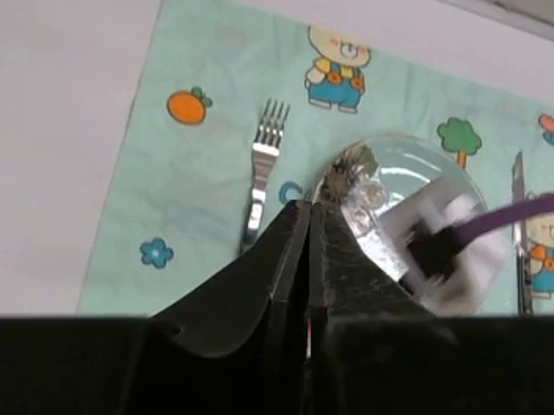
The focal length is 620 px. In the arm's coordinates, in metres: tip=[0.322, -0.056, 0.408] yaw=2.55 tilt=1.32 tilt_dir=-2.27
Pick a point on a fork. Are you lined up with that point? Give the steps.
Fork: at (266, 172)
Spot straight below the gripper: (146, 349)
Offset right in the image ~ 0.090 m
Offset up in the image ~ 0.160 m
Image right, in the arm's axes = (cos(yaw), sin(yaw)) = (cos(2.55), sin(2.55)) = (-0.830, 0.558)
Image up, in the arm's axes = (-sin(yaw), cos(yaw)) = (-0.558, -0.830)
Move = offset right * image right + offset up * image up = 0.090 * (-0.830, 0.558) + 0.160 * (-0.558, -0.830) = (-0.164, -0.083) m
New position = tip + move = (0.322, -0.056) + (-0.164, -0.083) = (0.158, -0.139) m
Length of the move = sqrt((-0.164)**2 + (-0.083)**2) = 0.184 m
Lined up (within 0.02 m)? 0.184 >= 0.02, so no
